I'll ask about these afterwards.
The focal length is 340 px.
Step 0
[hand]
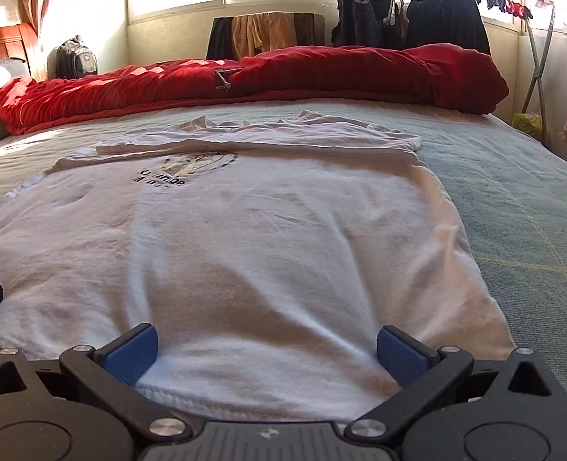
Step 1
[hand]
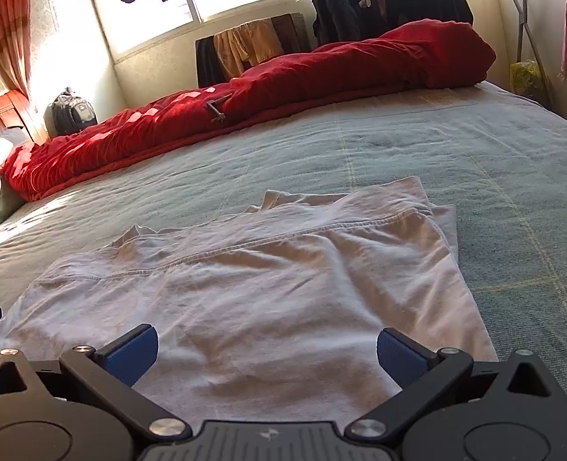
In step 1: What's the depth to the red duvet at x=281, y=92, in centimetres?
81.4
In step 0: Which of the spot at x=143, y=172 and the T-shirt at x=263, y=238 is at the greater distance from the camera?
spot at x=143, y=172
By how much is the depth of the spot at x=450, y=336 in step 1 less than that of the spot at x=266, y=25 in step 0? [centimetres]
149.5
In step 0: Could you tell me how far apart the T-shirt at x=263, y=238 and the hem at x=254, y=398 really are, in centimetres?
10.7
